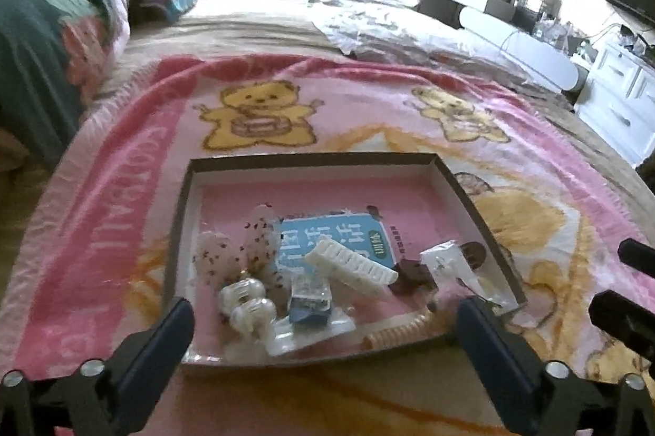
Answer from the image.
- Where is the shallow dark-rimmed box seen at (x=318, y=160) relative to the earring card seen at (x=448, y=264) in the image, left or right?
A. left
B. right
- A.
- Which is it in the photo: is the shallow dark-rimmed box seen at (x=318, y=160) up or down from the white comb seen at (x=350, y=264)?
A. up
B. down
- A.
- The earring card seen at (x=448, y=264) doesn't move. Which direction in the frame, up or down, does the shallow dark-rimmed box seen at (x=318, y=160) have to travel to reach it?
A. up
B. down
- B.
